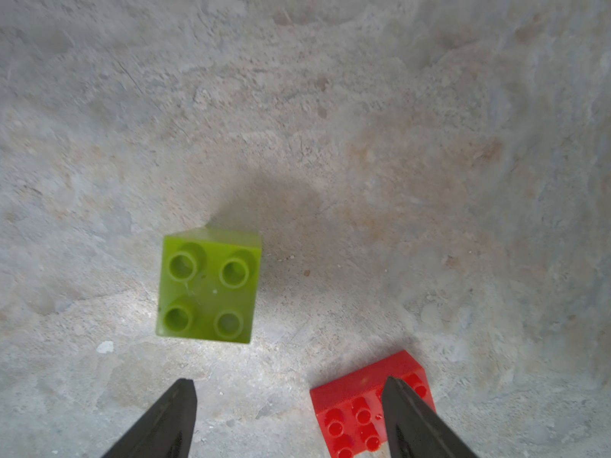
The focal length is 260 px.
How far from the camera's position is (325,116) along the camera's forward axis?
14.4cm

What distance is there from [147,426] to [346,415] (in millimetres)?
107

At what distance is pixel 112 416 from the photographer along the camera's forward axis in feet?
0.45

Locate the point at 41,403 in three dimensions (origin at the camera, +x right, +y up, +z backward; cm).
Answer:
(-15.0, -9.2, -13.0)

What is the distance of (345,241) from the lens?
151 mm

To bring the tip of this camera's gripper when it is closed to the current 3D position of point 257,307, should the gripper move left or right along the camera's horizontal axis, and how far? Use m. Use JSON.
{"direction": "left", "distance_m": 0.022}

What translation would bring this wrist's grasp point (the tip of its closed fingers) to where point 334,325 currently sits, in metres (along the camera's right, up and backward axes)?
(0.023, 0.000, -0.063)

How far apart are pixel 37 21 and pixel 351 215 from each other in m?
0.18

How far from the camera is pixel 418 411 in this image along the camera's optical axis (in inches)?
2.89

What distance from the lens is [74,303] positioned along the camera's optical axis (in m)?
0.13

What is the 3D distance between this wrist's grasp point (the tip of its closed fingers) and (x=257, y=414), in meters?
0.08

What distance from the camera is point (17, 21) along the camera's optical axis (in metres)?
0.12

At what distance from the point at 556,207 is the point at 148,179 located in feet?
0.79

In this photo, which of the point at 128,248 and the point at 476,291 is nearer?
the point at 128,248

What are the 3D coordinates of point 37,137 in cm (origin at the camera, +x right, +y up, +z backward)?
(-13.6, 4.3, -12.2)

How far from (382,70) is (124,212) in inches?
6.15

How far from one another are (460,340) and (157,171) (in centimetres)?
20.4

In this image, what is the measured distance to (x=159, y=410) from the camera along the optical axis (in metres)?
0.07

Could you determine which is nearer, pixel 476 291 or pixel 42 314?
pixel 42 314

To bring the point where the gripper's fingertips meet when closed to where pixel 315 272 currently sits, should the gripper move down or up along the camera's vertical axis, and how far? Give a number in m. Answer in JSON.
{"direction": "up", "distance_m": 0.031}

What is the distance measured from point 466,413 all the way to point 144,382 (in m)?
0.21

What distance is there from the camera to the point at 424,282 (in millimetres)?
161

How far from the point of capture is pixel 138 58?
0.419 ft

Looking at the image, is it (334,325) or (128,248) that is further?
(334,325)

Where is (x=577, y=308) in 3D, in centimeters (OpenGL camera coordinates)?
(17.6, -4.8, -17.9)
